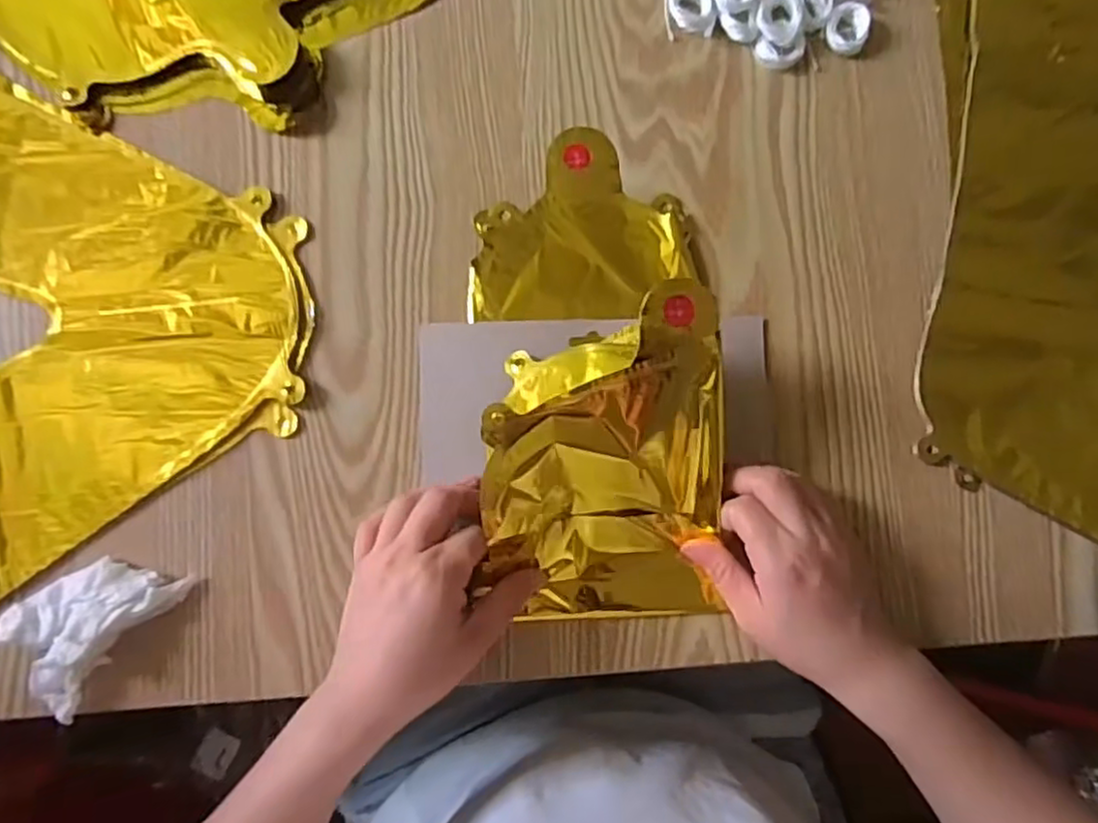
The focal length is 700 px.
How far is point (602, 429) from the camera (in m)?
0.33
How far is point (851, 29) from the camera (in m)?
0.41
